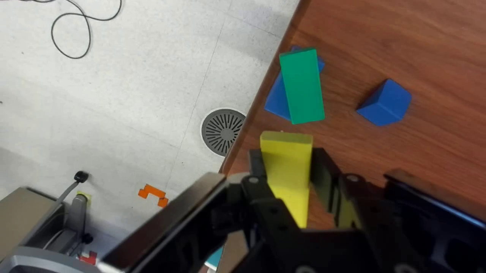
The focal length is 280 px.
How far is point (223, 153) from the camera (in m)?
1.179
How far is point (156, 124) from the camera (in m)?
1.178
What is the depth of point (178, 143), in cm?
119.9
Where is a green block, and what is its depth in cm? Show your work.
Pixel: (297, 61)
Edges: (297, 50), (307, 121)
Apparent span = sqrt((307 - 297)^2 + (121 - 50)^2) = 72 px
Real span ≈ 5.8 cm
Distance from the camera = focal length * real span / apparent span = 280 * 5.8 / 72 = 22.6 cm
